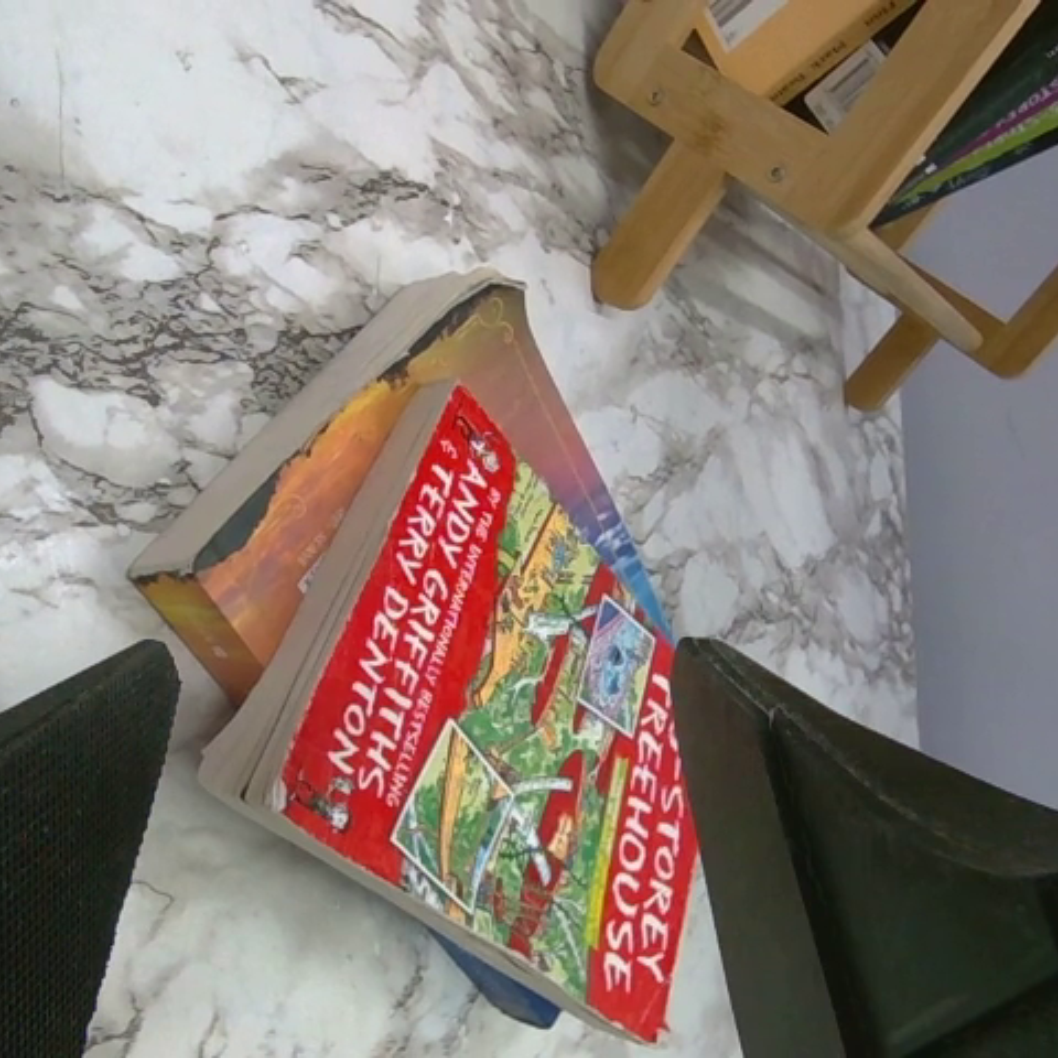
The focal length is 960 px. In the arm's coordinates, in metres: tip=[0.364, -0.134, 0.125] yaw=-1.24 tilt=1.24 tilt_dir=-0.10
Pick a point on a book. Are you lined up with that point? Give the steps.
Book: at (448, 743)
Spot straight below the gripper: (54, 671)
Gap right in the image ≈ 0.090 m
Gap up in the image ≈ -0.019 m
Image right, in the arm's axes = (cos(yaw), sin(yaw)) = (cos(-1.24), sin(-1.24)) = (0.325, -0.946)
Image up, in the arm's axes = (-sin(yaw), cos(yaw)) = (0.946, 0.325)
Move = gap right × image right + gap up × image up = 0.090 × (0.325, -0.946) + (-0.019) × (0.946, 0.325) = (0.011, -0.091) m
Goal = tip + move = (0.364, -0.134) + (0.011, -0.091) = (0.375, -0.225) m
Distance to move = √(0.011² + (-0.091)²) = 0.092 m
Lined up (within 0.02 m)? 0.092 ≥ 0.02, so no
